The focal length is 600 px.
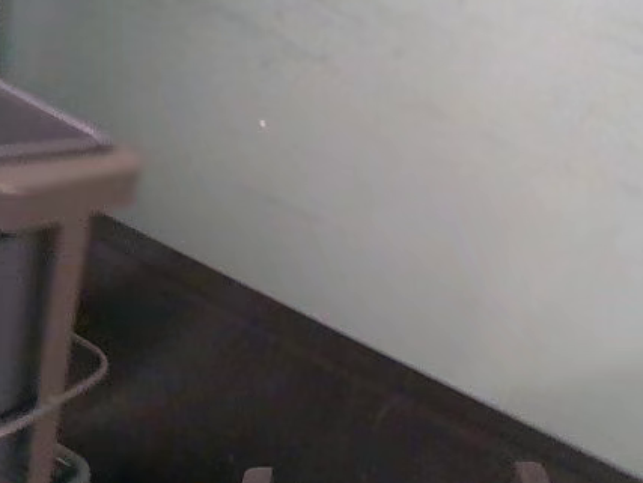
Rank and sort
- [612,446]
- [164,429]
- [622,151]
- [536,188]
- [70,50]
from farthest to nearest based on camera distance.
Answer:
[70,50] > [612,446] > [536,188] > [622,151] > [164,429]

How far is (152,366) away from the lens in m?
0.360

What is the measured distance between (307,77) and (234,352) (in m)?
0.425

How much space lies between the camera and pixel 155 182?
839mm

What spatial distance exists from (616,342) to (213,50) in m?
0.603

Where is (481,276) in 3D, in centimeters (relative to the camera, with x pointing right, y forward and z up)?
(19.4, 71.0, -4.2)

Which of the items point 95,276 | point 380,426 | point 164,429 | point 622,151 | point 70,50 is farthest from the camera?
point 70,50

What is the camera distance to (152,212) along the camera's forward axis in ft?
2.810

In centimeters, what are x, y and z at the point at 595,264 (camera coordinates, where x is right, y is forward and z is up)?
(31.2, 65.8, -2.6)

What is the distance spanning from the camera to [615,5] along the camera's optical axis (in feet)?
1.912

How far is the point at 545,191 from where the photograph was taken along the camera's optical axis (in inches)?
25.84

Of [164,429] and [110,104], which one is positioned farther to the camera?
[110,104]

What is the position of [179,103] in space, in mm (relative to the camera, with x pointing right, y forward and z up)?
(-184, 790, 180)

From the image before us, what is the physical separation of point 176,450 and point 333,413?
0.101 m

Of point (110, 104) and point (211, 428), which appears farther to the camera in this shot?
point (110, 104)

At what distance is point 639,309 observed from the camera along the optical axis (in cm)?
65.4

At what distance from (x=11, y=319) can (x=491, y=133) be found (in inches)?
22.66

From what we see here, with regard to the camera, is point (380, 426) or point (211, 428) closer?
point (211, 428)

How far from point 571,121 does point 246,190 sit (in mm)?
407

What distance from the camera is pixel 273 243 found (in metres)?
0.801

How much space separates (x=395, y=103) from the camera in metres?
0.689

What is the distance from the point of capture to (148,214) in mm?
861

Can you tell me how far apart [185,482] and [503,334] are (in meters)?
0.519
